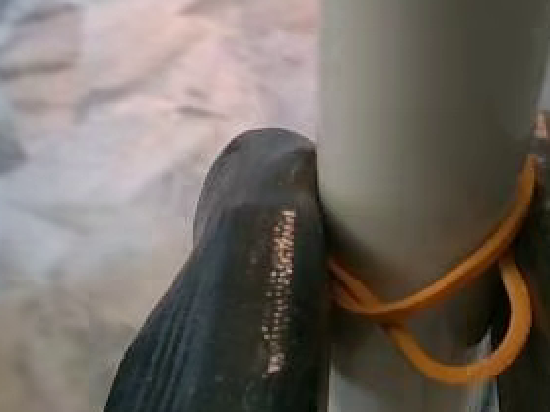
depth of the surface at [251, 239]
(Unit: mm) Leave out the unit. 68
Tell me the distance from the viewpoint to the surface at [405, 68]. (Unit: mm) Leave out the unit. 65
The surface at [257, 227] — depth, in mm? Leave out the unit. 68
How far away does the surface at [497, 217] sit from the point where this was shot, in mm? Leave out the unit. 74
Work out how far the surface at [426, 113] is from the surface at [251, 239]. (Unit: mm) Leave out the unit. 18
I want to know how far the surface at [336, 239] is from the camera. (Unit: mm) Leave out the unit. 80
